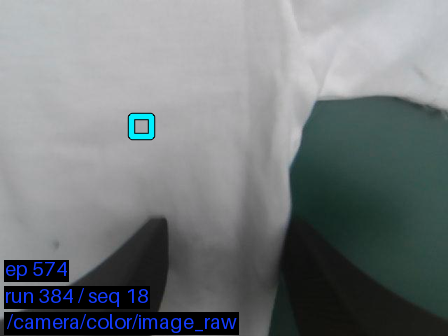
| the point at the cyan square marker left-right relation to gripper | Left. |
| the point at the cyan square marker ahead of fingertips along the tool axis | 1.6cm. |
